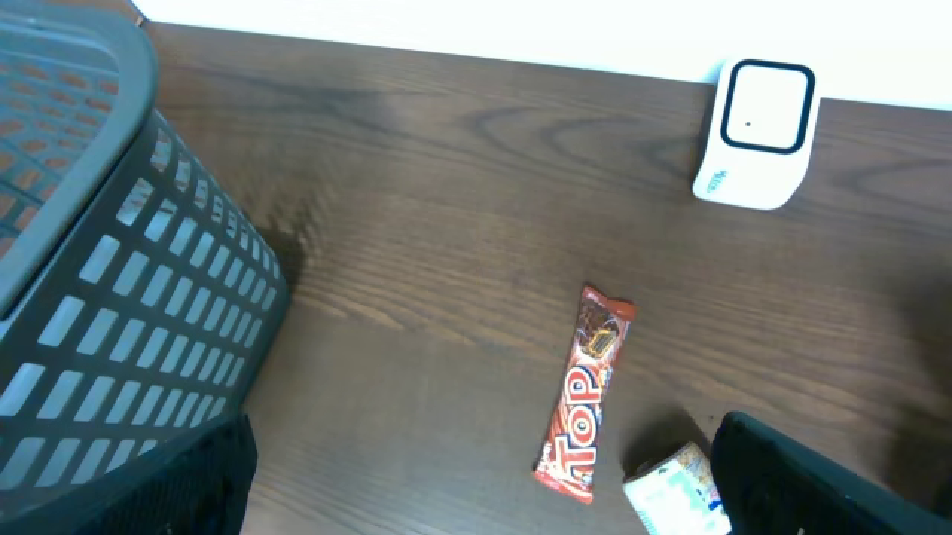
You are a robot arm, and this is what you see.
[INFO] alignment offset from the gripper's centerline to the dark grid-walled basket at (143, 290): 20.6 centimeters left, then 6.9 centimeters down.
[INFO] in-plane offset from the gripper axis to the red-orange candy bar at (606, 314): 11.7 centimeters right, then 16.2 centimeters down.
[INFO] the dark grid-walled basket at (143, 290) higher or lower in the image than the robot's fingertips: Higher.
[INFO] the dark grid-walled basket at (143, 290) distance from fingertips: 28.6 centimeters.
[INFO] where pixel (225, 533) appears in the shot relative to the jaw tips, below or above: Below.
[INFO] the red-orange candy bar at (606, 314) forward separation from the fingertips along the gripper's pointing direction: 31.2 centimeters.
